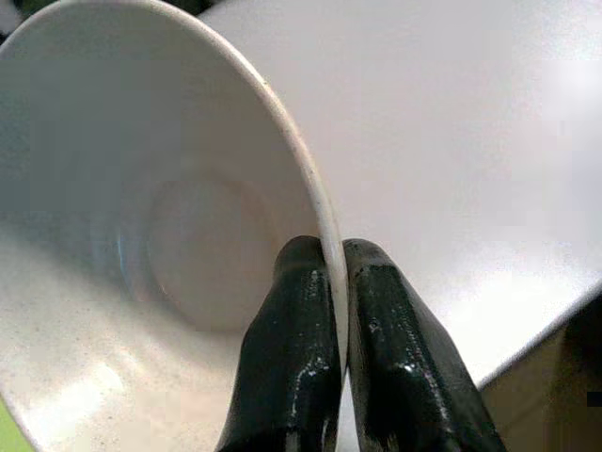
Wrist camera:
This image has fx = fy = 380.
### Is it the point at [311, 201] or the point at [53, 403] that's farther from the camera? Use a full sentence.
Of the point at [311, 201] and the point at [53, 403], the one with the larger depth is the point at [53, 403].

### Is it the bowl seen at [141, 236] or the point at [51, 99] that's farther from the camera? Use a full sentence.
Of the bowl seen at [141, 236] and the point at [51, 99], the one with the larger depth is the bowl seen at [141, 236].

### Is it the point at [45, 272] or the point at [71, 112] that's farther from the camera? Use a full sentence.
Of the point at [45, 272] and the point at [71, 112], the one with the larger depth is the point at [45, 272].

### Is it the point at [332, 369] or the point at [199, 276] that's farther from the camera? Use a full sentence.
Of the point at [332, 369] and the point at [199, 276], the one with the larger depth is the point at [199, 276].

